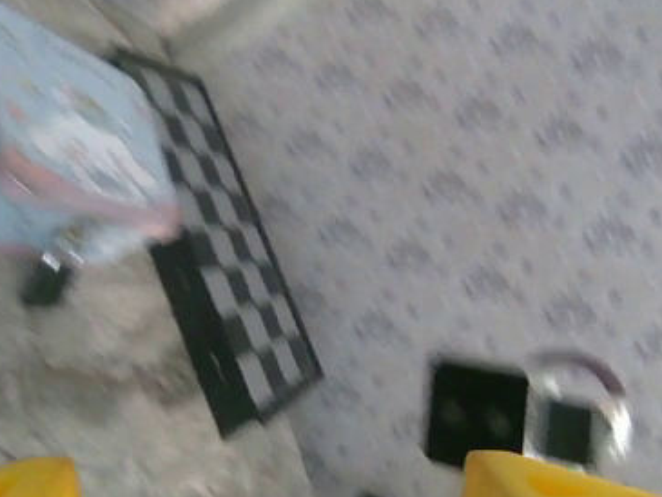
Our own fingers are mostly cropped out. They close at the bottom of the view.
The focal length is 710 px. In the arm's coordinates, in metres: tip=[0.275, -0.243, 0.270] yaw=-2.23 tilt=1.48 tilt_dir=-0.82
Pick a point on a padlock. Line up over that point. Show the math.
Padlock: pixel (44, 282)
Going straight down, the gripper lands: left of the image
Error right in the image ≈ 0.108 m
Error up in the image ≈ 0.289 m
Image right, in the arm's axes = (cos(yaw), sin(yaw)) = (cos(-2.23), sin(-2.23)) = (-0.612, -0.790)
Image up, in the arm's axes = (-sin(yaw), cos(yaw)) = (0.790, -0.612)
Move = error right × image right + error up × image up = 0.108 × (-0.612, -0.790) + 0.289 × (0.790, -0.612) = (0.162, -0.262) m
New position = tip + move = (0.275, -0.243) + (0.162, -0.262) = (0.437, -0.505) m
Length of the move = √(0.162² + (-0.262)²) = 0.308 m
Already lined up (within 0.02 m)? 0.308 ≥ 0.02, so no
